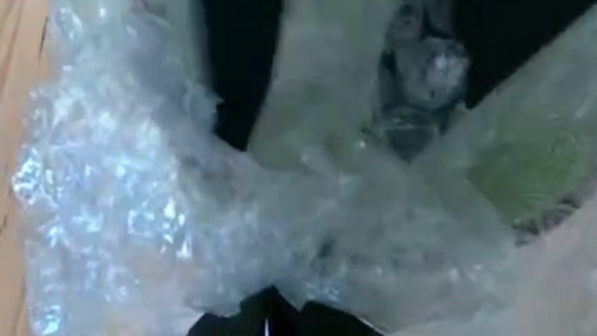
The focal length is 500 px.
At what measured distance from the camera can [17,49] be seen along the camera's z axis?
0.574 feet

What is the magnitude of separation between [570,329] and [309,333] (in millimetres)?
138

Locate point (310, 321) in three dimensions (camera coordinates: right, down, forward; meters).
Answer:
(0.002, 0.024, 0.078)

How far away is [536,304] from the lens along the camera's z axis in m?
0.177

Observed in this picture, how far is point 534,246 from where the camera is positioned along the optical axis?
0.595 ft

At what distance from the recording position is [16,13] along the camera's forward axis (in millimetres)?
179

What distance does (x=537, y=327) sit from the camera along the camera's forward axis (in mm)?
175

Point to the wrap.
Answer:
(257,232)

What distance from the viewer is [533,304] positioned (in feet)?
0.579

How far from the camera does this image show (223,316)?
77mm

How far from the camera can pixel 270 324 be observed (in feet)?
0.297

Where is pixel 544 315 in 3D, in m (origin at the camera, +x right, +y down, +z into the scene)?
(0.081, 0.050, 0.176)
